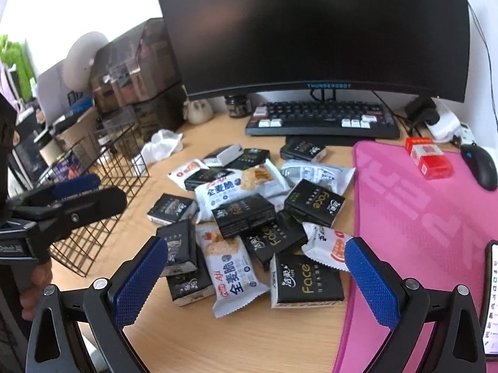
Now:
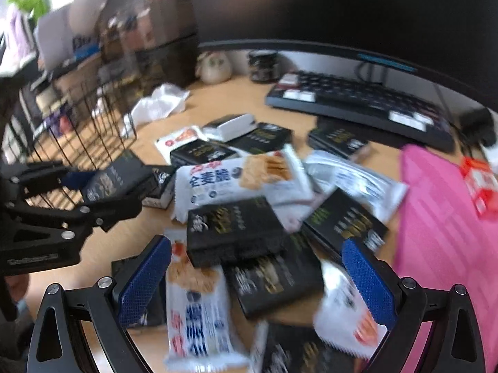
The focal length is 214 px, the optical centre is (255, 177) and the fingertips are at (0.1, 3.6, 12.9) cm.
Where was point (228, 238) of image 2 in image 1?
[242, 216]
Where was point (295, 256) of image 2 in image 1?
[285, 223]
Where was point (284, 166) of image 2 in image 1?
[266, 173]
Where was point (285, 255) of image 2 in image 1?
[278, 224]
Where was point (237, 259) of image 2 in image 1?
[250, 229]
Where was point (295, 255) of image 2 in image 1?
[284, 223]
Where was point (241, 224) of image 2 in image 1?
[247, 208]
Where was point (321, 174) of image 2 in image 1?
[292, 174]
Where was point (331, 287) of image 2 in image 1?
[310, 233]
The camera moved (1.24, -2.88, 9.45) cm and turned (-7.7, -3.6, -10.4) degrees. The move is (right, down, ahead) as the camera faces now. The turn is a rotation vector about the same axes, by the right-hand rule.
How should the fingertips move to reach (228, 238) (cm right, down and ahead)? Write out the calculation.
In image 1: (242, 216)
Lens distortion: small
Corrected for the turn = (242, 216) rotated by (7.7, 3.6, 10.4) degrees = (251, 185)
Parallax in y = 185 − 238 = -53 px
Pixels from centre = 185 − 177 = 8 px
Depth = (focal length × move down − pixels from centre × move ahead) ÷ parallax = (214 × (-2.88) − 8 × 9.45) ÷ (-53) = (-616.32 − 75.6) ÷ (-53) = -691.92 ÷ (-53) = 13.1 cm
Right of the camera ≈ -1.7 cm
Down from the camera ≈ 3.9 cm
From the fingertips = (right, down, depth) − fingertips = (-1.7, 3.9, 13.1) − (0.1, 3.6, 12.9) = (-1.8, 0.3, 0.2) cm
Would closing now pinch that exact spot? yes
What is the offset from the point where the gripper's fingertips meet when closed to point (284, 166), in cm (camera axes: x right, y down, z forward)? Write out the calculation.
In image 1: (266, 173)
Lens distortion: small
Corrected for the turn = (266, 173) rotated by (7.7, 3.6, 10.4) degrees = (283, 147)
Parallax in y = 147 − 166 = -19 px
Pixels from centre = 147 − 177 = -30 px
Depth = (focal length × move down − pixels from centre × move ahead) ÷ parallax = (214 × (-2.88) − (-30) × 9.45) ÷ (-19) = (-616.32 − (-283.5)) ÷ (-19) = -332.82 ÷ (-19) = 17.5 cm
Right of the camera = (x − centre x) × depth ÷ focal length = (284 − 255) × 17.5 ÷ 214 = 2.4 cm
Down from the camera = (y − centre y) × depth ÷ focal length = (166 − 177) × 17.5 ÷ 214 = -0.9 cm
From the fingertips = (right, down, depth) − fingertips = (2.4, -0.9, 17.5) − (0.1, 3.6, 12.9) = (2.3, -4.5, 4.6) cm
Would closing now pinch that exact spot? no
